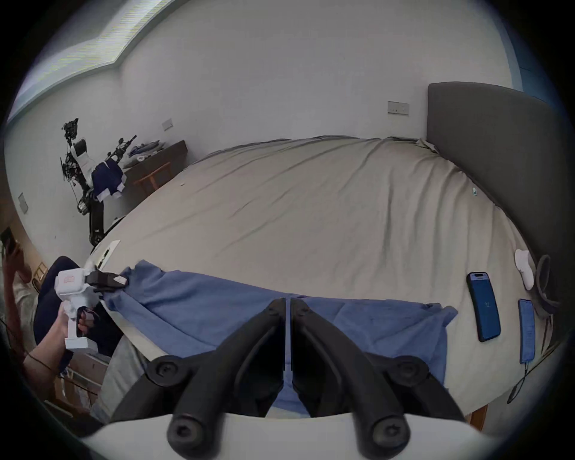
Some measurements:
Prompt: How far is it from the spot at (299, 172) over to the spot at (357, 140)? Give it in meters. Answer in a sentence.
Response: A string stretched from the spot at (299, 172) to the spot at (357, 140) would measure 0.680 m.

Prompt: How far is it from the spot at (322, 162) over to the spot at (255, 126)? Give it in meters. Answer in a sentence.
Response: A string stretched from the spot at (322, 162) to the spot at (255, 126) would measure 0.882 m.

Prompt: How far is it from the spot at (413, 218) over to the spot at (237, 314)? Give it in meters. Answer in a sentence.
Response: A string stretched from the spot at (413, 218) to the spot at (237, 314) would measure 0.464 m.

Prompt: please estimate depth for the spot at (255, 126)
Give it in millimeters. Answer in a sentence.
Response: From where the picture was taken, the spot at (255, 126) is about 1261 mm away.

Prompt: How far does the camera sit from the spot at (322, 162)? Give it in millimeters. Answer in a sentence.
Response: The spot at (322, 162) sits 745 mm from the camera.

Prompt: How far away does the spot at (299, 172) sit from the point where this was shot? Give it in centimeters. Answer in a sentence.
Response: In this image, the depth of the spot at (299, 172) is roughly 68.0 cm.

